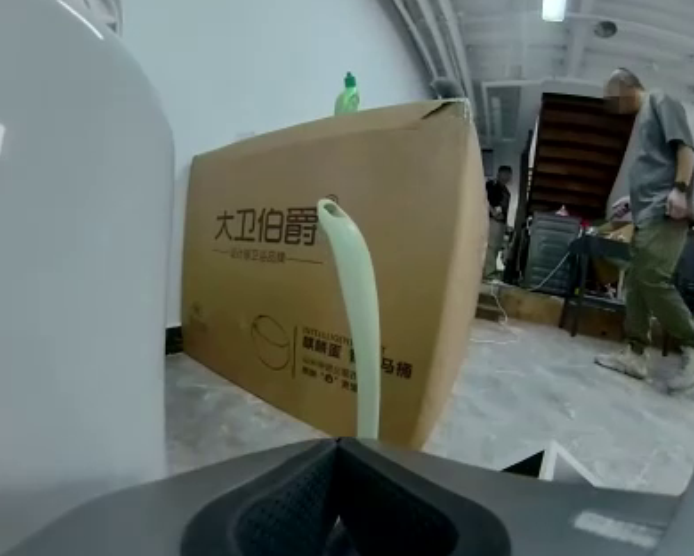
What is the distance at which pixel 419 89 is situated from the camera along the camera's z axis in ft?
8.042

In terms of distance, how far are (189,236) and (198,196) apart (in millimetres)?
120

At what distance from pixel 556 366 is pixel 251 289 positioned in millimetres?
1326

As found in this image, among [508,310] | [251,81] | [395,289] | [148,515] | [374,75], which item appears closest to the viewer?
[148,515]

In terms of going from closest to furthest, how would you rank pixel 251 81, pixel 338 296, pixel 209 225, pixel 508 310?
pixel 338 296 < pixel 209 225 < pixel 251 81 < pixel 508 310

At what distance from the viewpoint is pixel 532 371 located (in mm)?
954

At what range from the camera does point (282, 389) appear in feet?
1.830

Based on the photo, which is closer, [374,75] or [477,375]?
[477,375]

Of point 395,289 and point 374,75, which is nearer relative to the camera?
point 395,289

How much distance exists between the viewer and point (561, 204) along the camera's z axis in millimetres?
3357

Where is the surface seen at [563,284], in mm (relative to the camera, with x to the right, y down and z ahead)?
(2099, 17, 2223)

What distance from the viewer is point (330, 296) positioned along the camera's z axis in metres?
0.489

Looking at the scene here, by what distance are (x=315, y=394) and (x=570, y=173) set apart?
4.295 m

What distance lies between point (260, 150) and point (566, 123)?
383.1cm

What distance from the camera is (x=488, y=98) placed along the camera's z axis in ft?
8.817

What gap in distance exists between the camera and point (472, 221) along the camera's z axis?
457 millimetres

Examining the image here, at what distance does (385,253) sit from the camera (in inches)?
17.32

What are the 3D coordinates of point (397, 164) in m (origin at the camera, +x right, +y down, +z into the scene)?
(0.082, -0.186, 0.425)

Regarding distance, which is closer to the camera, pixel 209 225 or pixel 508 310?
pixel 209 225

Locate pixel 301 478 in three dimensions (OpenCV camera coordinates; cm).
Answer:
(-1.5, 6.6, 7.4)

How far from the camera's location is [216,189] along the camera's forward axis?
0.665m

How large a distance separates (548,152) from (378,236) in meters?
3.948

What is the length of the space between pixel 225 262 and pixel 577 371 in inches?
58.51
